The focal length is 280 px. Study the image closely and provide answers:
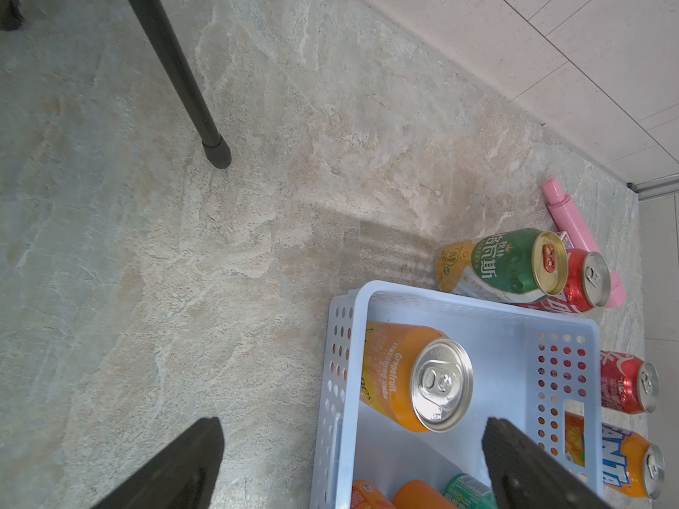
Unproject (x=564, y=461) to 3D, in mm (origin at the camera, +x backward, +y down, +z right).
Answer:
(-317, 232, 271)

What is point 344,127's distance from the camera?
299 mm

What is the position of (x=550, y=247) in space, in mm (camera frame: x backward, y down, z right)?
(-242, -5, 187)

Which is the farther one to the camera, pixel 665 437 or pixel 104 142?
pixel 665 437

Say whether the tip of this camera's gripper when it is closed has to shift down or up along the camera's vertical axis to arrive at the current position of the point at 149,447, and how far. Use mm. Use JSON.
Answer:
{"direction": "down", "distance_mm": 72}

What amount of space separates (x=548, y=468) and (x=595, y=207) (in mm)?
632

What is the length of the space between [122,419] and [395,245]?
262mm

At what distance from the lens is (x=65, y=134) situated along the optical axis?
0.676ft

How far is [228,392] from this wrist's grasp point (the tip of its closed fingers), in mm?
168

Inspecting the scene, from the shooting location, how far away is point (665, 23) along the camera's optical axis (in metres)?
0.320

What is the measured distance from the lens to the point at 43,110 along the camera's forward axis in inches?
7.99

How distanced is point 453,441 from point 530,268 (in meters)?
0.205

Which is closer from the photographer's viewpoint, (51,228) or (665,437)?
(51,228)

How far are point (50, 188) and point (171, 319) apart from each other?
0.357 feet

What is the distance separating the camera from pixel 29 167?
0.196 metres

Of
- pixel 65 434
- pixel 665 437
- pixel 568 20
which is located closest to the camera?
pixel 65 434

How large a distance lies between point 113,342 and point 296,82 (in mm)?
252

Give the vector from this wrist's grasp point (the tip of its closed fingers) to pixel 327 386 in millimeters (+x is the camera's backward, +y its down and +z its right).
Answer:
(-146, 51, -15)

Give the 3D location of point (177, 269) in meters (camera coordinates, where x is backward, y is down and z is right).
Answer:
(-0.222, 0.011, -0.122)

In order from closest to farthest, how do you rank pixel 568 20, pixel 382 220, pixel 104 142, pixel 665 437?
pixel 104 142
pixel 382 220
pixel 568 20
pixel 665 437

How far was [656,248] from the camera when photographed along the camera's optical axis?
58.2 centimetres

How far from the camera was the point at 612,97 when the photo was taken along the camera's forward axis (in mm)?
419

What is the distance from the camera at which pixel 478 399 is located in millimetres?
331

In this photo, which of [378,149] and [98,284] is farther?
[378,149]

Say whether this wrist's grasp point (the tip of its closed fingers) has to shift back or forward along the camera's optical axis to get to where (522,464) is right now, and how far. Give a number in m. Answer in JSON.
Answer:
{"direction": "back", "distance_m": 0.024}

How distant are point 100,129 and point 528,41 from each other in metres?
0.471

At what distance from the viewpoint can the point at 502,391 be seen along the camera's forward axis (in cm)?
35.0
